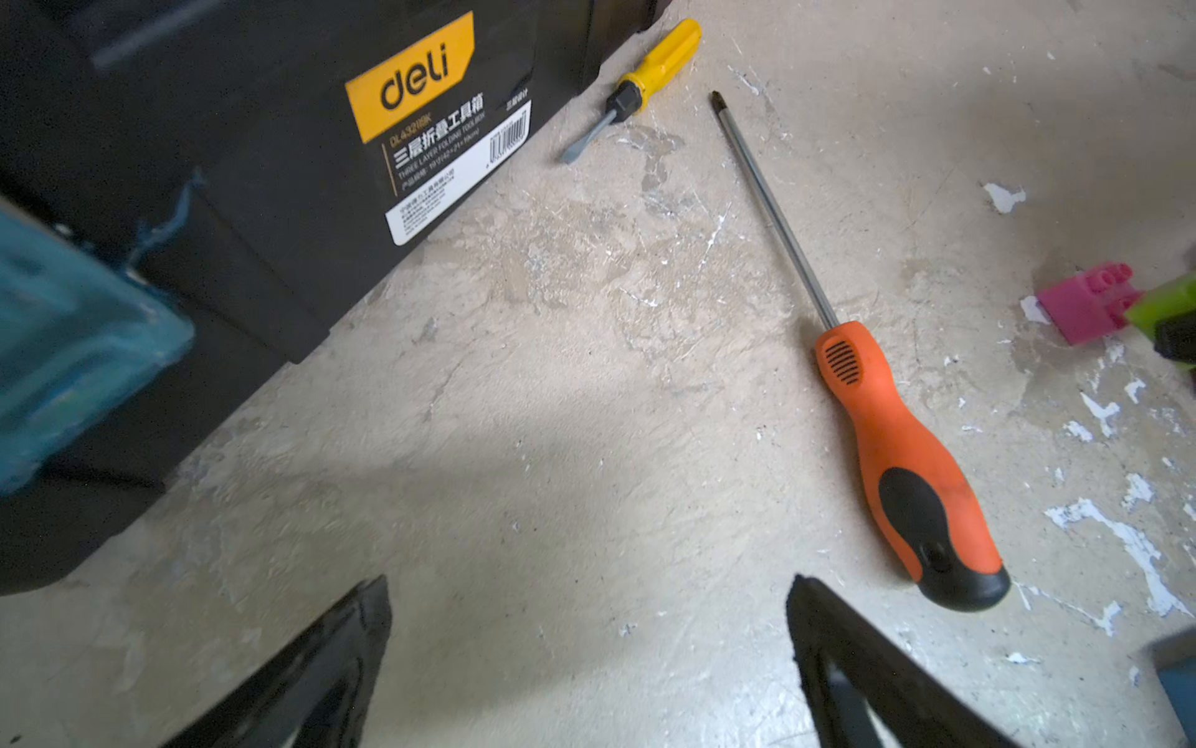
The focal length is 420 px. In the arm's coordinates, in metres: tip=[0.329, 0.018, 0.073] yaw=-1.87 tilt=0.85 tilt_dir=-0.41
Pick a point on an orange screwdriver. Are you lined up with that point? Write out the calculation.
Orange screwdriver: pixel (924, 505)
Spot straight below the gripper: (572, 580)
Offset right in the image ≈ 0.128 m
Offset up in the image ≈ 0.024 m
Image right, in the arm's axes = (cos(yaw), sin(yaw)) = (cos(-1.87), sin(-1.87)) = (-0.295, -0.956)
Image up, in the arm's axes = (-sin(yaw), cos(yaw)) = (0.956, -0.295)
Move = offset right × image right + offset up × image up = 0.128 × (-0.295, -0.956) + 0.024 × (0.956, -0.295) = (-0.015, -0.129) m
Target = tip + move = (0.329, 0.018) + (-0.015, -0.129) = (0.314, -0.111) m
Length of the move = √((-0.015)² + (-0.129)²) = 0.130 m
Lined up (within 0.02 m)? 0.130 ≥ 0.02, so no
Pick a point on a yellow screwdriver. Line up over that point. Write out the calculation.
Yellow screwdriver: pixel (674, 50)
Spot straight below the gripper: (572, 580)
Offset right in the image ≈ 0.052 m
Offset up in the image ≈ 0.252 m
Image right, in the arm's axes = (cos(yaw), sin(yaw)) = (cos(-1.87), sin(-1.87)) = (-0.295, -0.956)
Image up, in the arm's axes = (-sin(yaw), cos(yaw)) = (0.956, -0.295)
Move = offset right × image right + offset up × image up = 0.052 × (-0.295, -0.956) + 0.252 × (0.956, -0.295) = (0.226, -0.124) m
Target = tip + move = (0.329, 0.018) + (0.226, -0.124) = (0.555, -0.106) m
Length of the move = √(0.226² + (-0.124)²) = 0.258 m
Lined up already (within 0.02 m)? 0.258 ≥ 0.02, so no
